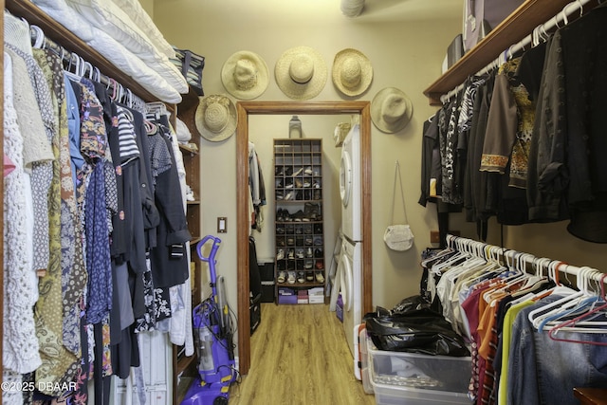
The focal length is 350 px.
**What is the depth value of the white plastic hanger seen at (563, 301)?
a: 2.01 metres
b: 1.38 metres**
b: 1.38 metres

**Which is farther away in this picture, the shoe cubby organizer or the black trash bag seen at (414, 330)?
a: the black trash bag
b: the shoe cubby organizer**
b: the shoe cubby organizer

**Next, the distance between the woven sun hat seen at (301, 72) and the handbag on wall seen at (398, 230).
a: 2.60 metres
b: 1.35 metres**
b: 1.35 metres

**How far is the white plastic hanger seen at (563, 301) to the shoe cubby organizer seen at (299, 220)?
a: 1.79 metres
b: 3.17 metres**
b: 3.17 metres

